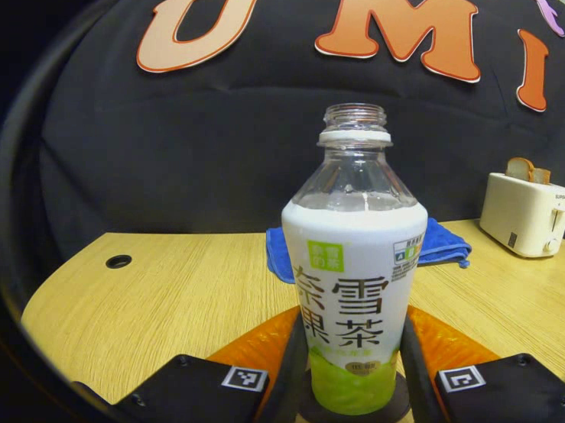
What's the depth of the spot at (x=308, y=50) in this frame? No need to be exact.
5 in from the camera.
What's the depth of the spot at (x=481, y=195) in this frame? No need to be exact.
7 in from the camera.
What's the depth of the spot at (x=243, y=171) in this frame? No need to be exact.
7 in from the camera.
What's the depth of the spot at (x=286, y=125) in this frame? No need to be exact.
6 in from the camera.
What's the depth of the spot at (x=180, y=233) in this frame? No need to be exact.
7 in from the camera.
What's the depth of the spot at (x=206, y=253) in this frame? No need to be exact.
6 in from the camera.
